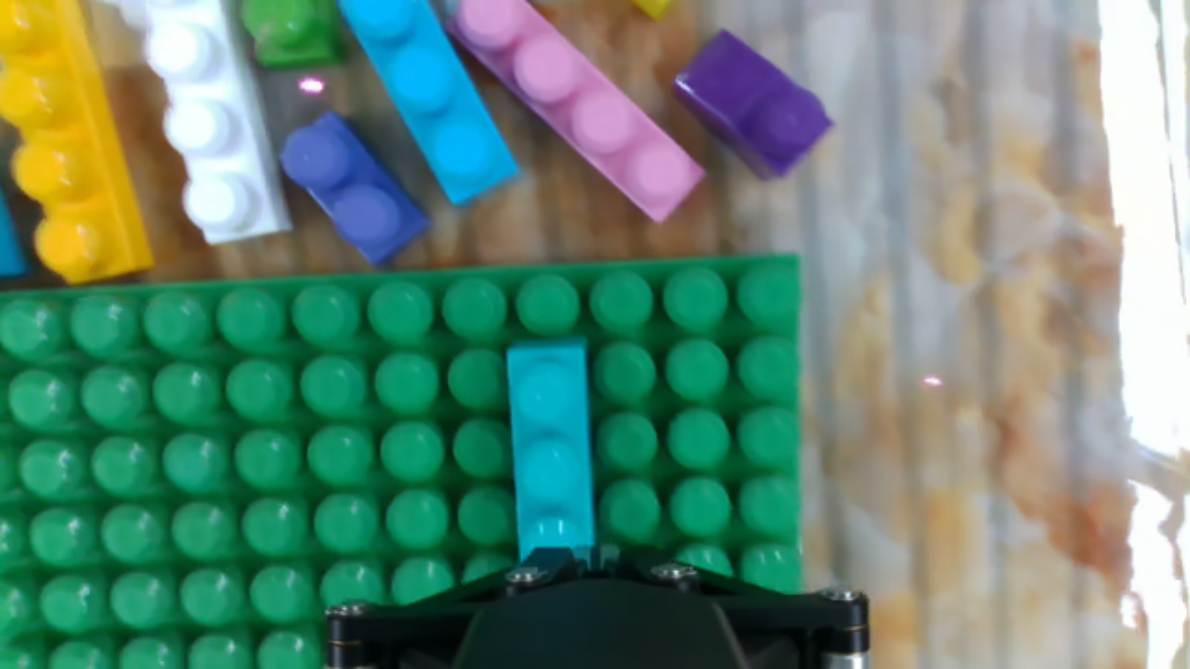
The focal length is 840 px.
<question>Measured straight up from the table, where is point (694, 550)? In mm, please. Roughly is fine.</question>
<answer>roughly 39 mm</answer>
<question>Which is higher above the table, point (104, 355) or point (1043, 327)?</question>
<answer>point (104, 355)</answer>
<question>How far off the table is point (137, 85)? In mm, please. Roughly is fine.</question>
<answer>roughly 0 mm</answer>
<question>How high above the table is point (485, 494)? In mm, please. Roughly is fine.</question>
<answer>roughly 38 mm</answer>
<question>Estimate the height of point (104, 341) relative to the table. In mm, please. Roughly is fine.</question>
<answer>roughly 40 mm</answer>
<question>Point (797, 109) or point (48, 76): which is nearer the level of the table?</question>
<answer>point (48, 76)</answer>
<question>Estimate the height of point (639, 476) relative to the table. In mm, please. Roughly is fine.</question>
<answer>roughly 32 mm</answer>
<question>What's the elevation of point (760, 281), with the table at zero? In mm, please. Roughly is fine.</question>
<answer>roughly 45 mm</answer>
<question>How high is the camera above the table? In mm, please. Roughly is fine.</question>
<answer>roughly 398 mm</answer>
